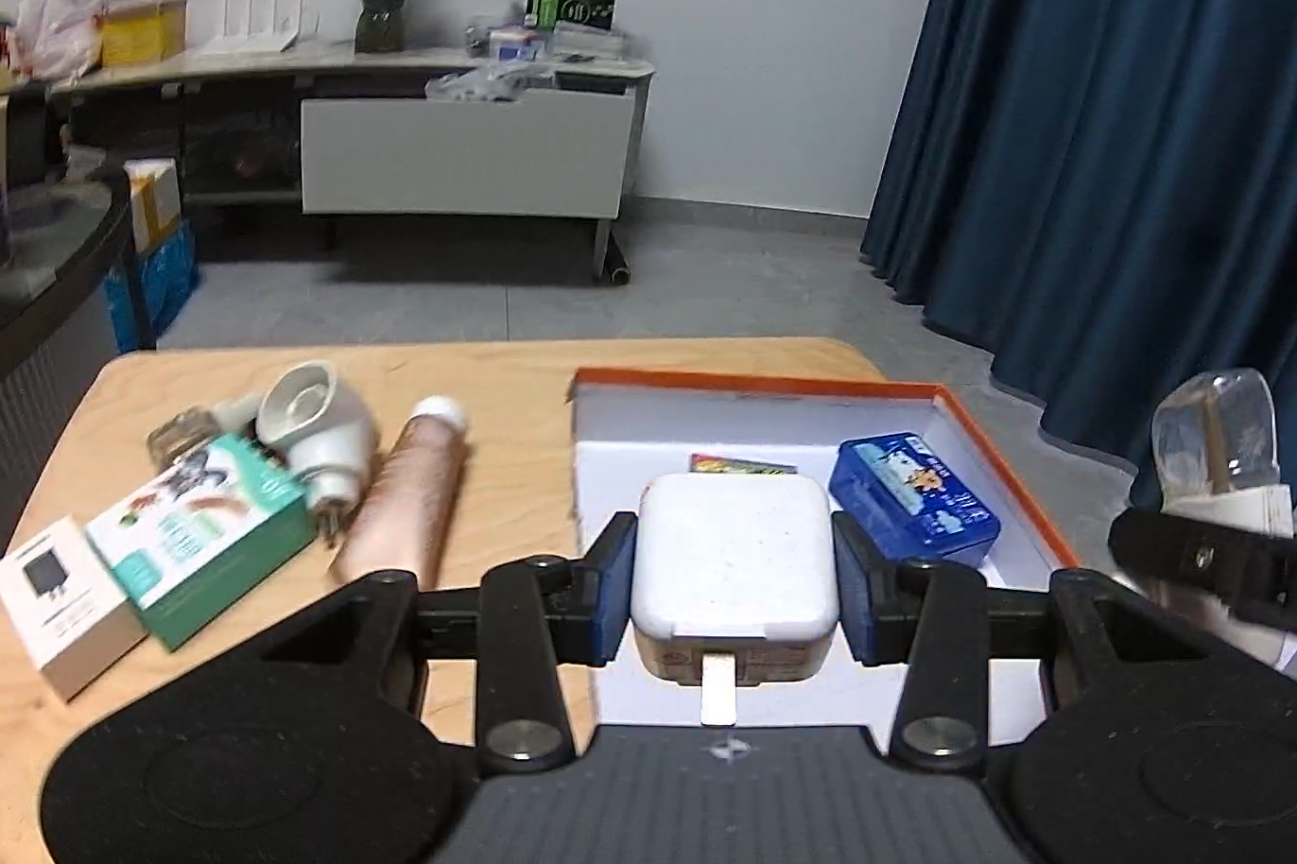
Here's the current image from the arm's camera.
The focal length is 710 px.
I need the width of the white charger block located at (734, 569). Approx. 0.037 metres
Which one is closer to the lens, the white charger block located at (734, 569) or the rose-gold tube located at (398, 530), in this image? The white charger block
How far away from the viewer does the green-and-white box located at (194, 539) sit? Approx. 0.227 metres
